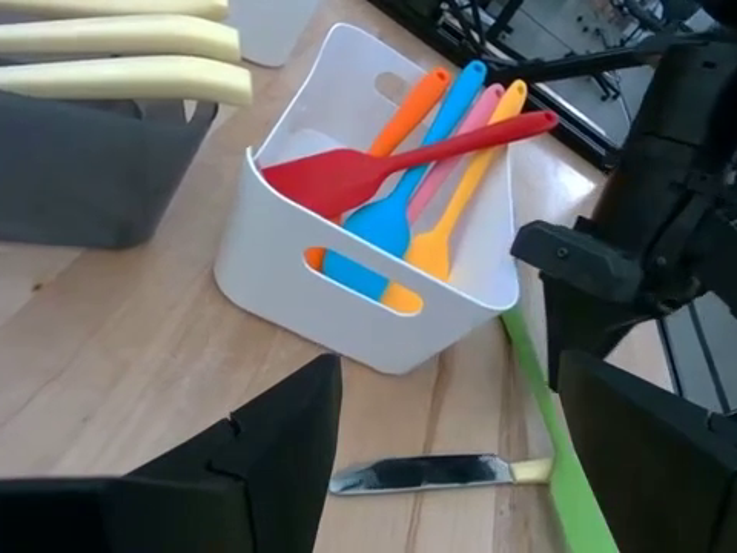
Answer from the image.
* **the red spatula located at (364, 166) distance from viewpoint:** 290 millimeters
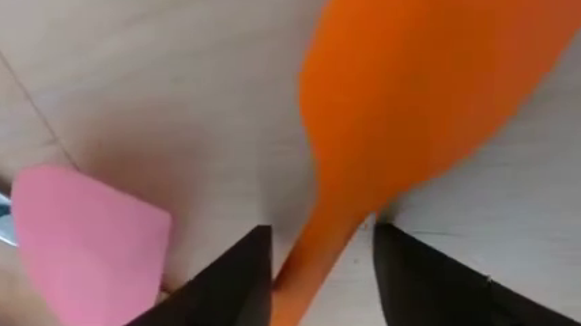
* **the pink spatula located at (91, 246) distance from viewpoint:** 101 millimeters
